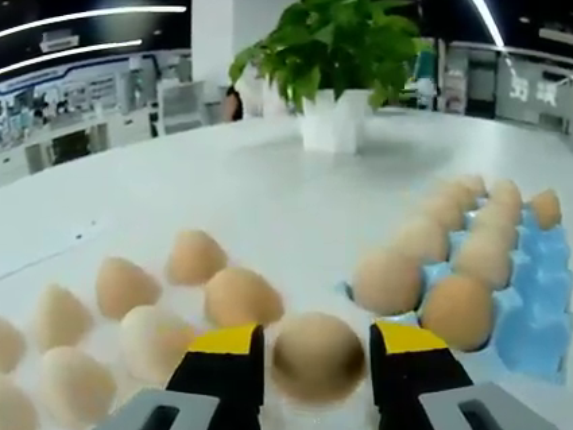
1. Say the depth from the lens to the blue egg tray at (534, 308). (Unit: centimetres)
Measured from the camera, the blue egg tray at (534, 308) is 12.1 cm away.
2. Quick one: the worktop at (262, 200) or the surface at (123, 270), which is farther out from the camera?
Of the surface at (123, 270) and the worktop at (262, 200), the one farther from the camera is the worktop at (262, 200).
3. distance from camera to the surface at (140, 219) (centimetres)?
The surface at (140, 219) lies at roughly 32.5 cm from the camera.
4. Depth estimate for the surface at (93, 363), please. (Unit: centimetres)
From where the picture was taken, the surface at (93, 363) is about 9.3 cm away.
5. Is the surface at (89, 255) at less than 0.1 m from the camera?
No
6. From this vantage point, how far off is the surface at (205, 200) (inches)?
The surface at (205, 200) is at a depth of 14.5 in.
